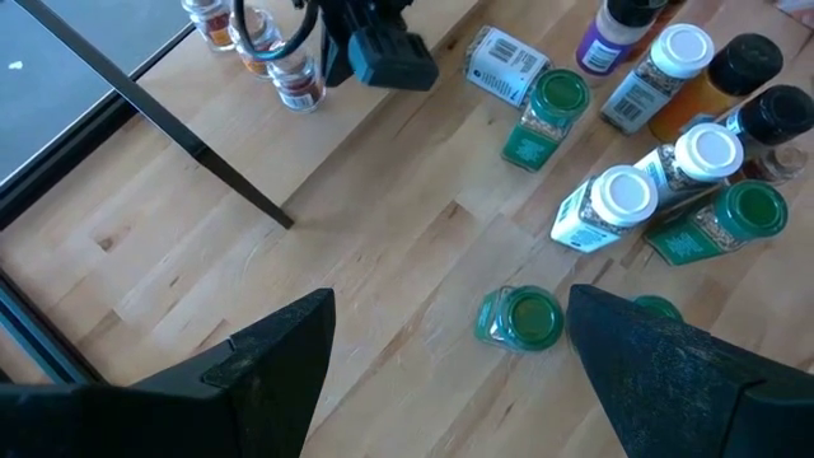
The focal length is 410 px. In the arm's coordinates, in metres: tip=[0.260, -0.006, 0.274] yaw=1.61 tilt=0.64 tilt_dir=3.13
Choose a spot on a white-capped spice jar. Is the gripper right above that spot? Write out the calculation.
White-capped spice jar: pixel (691, 164)
Spot straight below the gripper: (412, 341)
Error right in the picture ≈ 0.210 m
Error up in the picture ≈ 0.125 m
Picture right, in the arm's axes = (cos(yaw), sin(yaw)) = (cos(1.61), sin(1.61)) = (-0.039, 0.999)
Picture up, in the arm's axes = (-sin(yaw), cos(yaw)) = (-0.999, -0.039)
Move = error right · picture right + error up · picture up = 0.210 · (-0.039, 0.999) + 0.125 · (-0.999, -0.039) = (-0.133, 0.205) m
Target = tip + move = (0.260, -0.006) + (-0.133, 0.205) = (0.127, 0.199) m
Distance to move = √((-0.133)² + 0.205²) = 0.244 m
Lined up (within 0.02 m)? 0.244 ≥ 0.02, so no
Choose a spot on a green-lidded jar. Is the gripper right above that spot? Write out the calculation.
Green-lidded jar: pixel (561, 94)
Spot straight below the gripper: (412, 341)
Error right in the picture ≈ 0.115 m
Error up in the picture ≈ 0.185 m
Picture right, in the arm's axes = (cos(yaw), sin(yaw)) = (cos(1.61), sin(1.61)) = (-0.039, 0.999)
Picture up, in the arm's axes = (-sin(yaw), cos(yaw)) = (-0.999, -0.039)
Move = error right · picture right + error up · picture up = 0.115 · (-0.039, 0.999) + 0.185 · (-0.999, -0.039) = (-0.189, 0.108) m
Target = tip + move = (0.260, -0.006) + (-0.189, 0.108) = (0.071, 0.102) m
Distance to move = √((-0.189)² + 0.108²) = 0.218 m
Lined up (within 0.02 m)? 0.218 ≥ 0.02, so no
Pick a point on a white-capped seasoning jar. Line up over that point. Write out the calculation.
White-capped seasoning jar: pixel (682, 50)
Spot straight below the gripper: (412, 341)
Error right in the picture ≈ 0.219 m
Error up in the picture ≈ 0.226 m
Picture right, in the arm's axes = (cos(yaw), sin(yaw)) = (cos(1.61), sin(1.61)) = (-0.039, 0.999)
Picture up, in the arm's axes = (-sin(yaw), cos(yaw)) = (-0.999, -0.039)
Move = error right · picture right + error up · picture up = 0.219 · (-0.039, 0.999) + 0.226 · (-0.999, -0.039) = (-0.234, 0.210) m
Target = tip + move = (0.260, -0.006) + (-0.234, 0.210) = (0.026, 0.204) m
Distance to move = √((-0.234)² + 0.210²) = 0.314 m
Lined up before moving (within 0.02 m)? 0.314 ≥ 0.02, so no
